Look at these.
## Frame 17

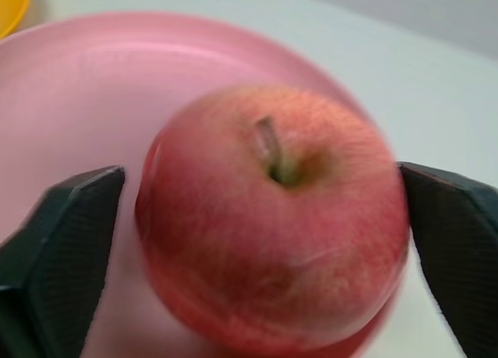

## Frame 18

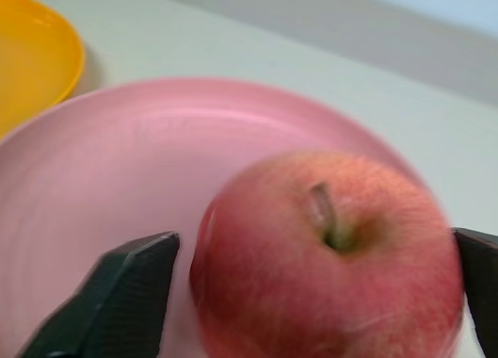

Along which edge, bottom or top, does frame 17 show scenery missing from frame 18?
Bottom

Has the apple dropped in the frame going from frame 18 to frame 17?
No

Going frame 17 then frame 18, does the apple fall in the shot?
Yes

